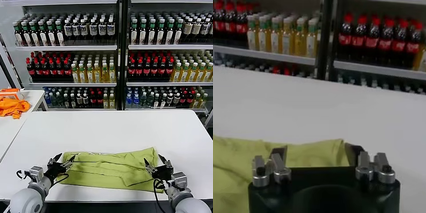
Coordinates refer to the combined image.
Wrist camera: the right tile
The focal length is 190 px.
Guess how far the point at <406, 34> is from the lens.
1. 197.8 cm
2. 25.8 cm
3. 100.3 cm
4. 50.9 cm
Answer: 3
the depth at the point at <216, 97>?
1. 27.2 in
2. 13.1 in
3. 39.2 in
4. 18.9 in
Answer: 4
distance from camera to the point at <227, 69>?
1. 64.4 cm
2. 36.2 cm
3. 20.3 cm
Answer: 1
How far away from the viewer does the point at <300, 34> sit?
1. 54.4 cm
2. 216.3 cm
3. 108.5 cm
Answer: 3
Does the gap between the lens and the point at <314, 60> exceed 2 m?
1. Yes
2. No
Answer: 2
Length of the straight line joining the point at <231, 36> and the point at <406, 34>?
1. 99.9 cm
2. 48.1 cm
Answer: 1
